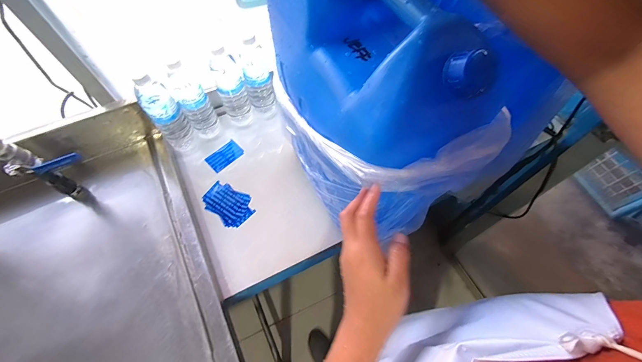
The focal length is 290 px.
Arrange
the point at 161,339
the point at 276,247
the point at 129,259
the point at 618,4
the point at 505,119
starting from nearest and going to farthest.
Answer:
the point at 618,4 < the point at 505,119 < the point at 161,339 < the point at 129,259 < the point at 276,247

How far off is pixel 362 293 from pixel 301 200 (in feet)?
1.532

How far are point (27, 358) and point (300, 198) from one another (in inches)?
21.90

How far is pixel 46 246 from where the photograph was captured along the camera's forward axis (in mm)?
572

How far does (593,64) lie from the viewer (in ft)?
0.829

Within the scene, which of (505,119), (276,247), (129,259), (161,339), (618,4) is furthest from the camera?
(276,247)

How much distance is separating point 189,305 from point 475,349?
0.439 metres

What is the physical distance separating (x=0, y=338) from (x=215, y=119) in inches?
21.40

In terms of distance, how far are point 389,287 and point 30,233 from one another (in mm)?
703

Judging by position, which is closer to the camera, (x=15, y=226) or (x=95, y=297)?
(x=95, y=297)

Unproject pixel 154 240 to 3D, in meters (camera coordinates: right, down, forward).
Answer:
(-0.317, 0.114, 0.561)

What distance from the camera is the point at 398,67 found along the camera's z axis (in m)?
0.256

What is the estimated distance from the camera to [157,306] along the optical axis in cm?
50.1

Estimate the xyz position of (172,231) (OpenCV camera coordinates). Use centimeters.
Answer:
(-28.4, 9.7, 56.4)

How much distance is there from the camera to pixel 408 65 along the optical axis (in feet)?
0.826

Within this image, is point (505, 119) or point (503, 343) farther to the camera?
point (505, 119)

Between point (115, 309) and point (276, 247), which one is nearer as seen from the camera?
point (115, 309)

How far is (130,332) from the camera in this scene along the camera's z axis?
0.484 metres

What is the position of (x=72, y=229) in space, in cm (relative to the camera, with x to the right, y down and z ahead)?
(-49.5, 9.6, 58.7)

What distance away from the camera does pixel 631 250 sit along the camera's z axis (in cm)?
156.6

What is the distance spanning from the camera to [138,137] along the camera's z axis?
65.0cm

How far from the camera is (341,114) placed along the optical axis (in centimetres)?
31.7

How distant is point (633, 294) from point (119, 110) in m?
2.143
